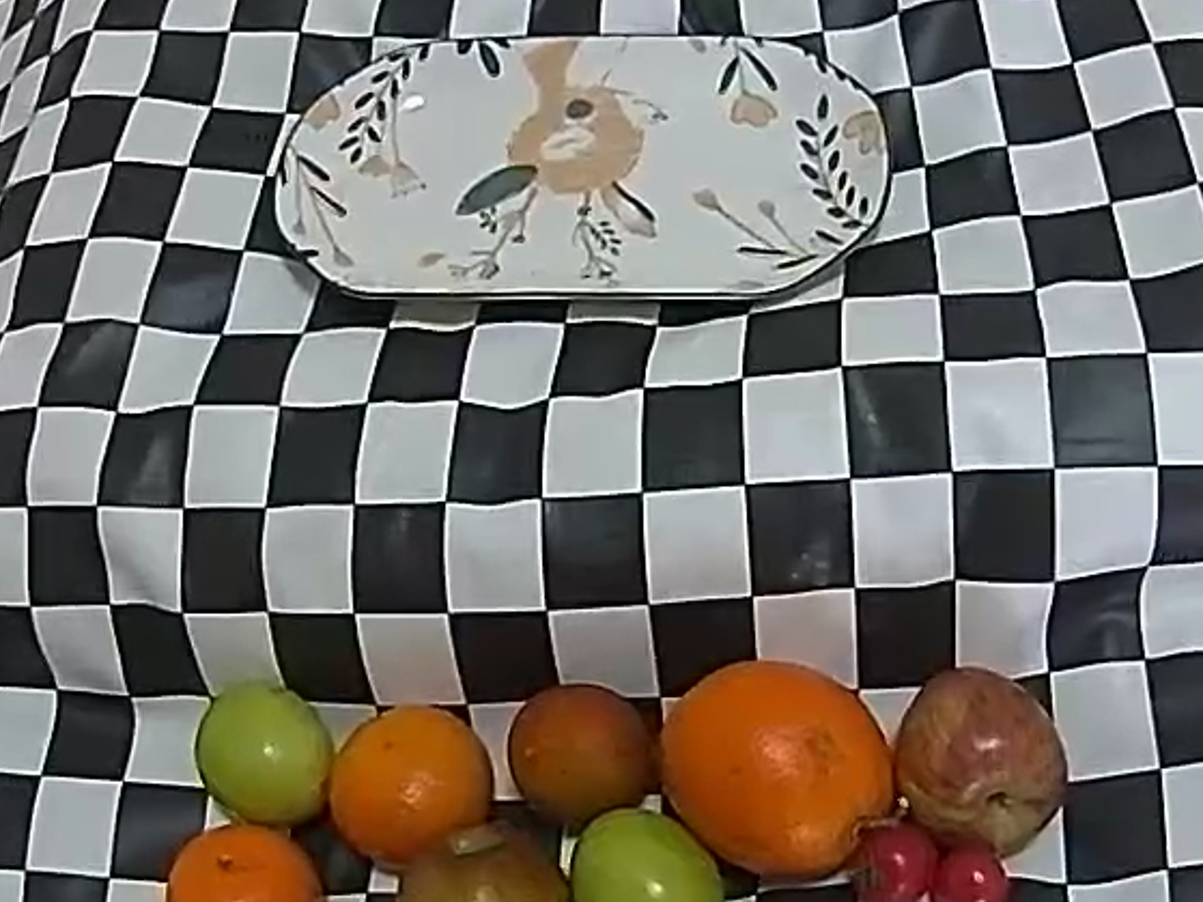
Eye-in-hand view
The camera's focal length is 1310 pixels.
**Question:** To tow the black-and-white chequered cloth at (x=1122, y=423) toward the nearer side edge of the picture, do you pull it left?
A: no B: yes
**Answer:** A: no

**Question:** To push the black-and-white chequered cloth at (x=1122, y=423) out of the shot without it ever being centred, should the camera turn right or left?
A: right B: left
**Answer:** B: left

